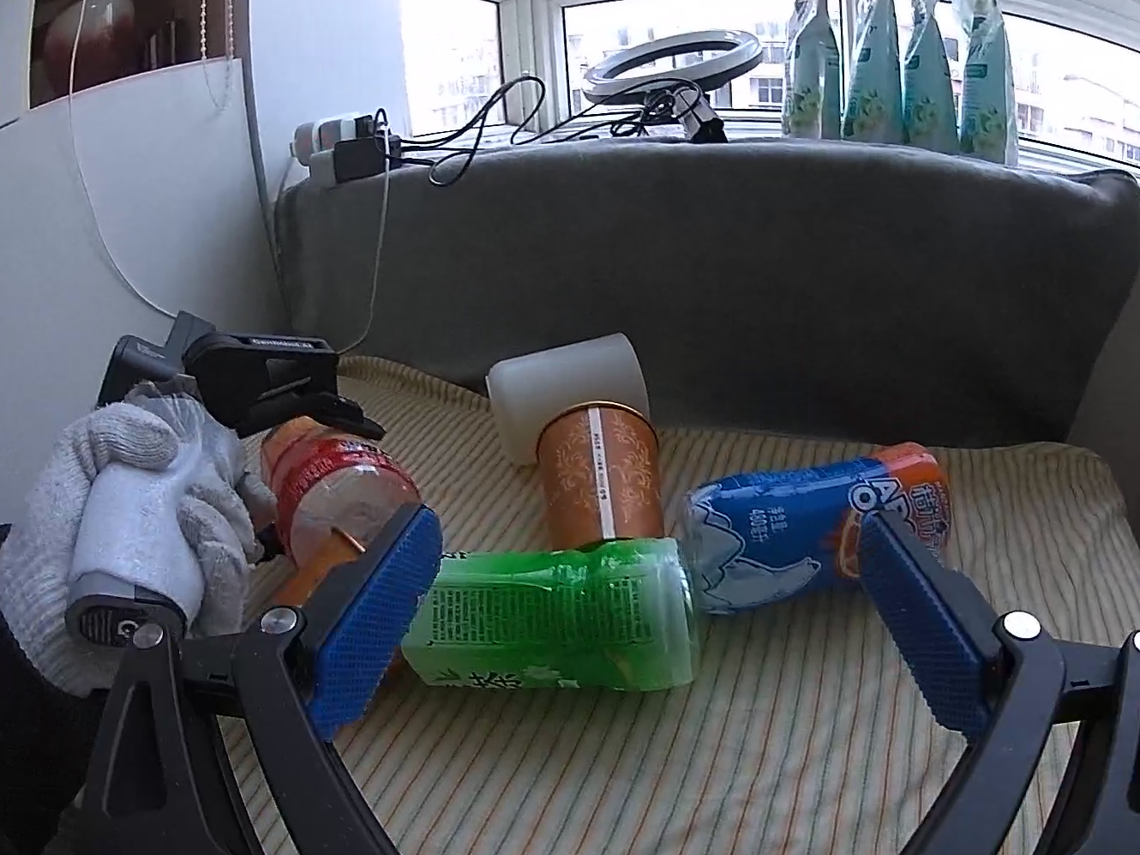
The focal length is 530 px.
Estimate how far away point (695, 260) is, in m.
0.371
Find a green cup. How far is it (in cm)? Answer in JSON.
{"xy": [557, 617], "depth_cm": 17.9}
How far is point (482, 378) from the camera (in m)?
0.462
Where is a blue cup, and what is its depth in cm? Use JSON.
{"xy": [806, 535], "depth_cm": 21.0}
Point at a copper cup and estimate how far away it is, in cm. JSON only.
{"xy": [604, 484], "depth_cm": 24.5}
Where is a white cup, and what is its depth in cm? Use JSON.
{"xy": [570, 389], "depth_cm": 32.0}
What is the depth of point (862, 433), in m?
0.386
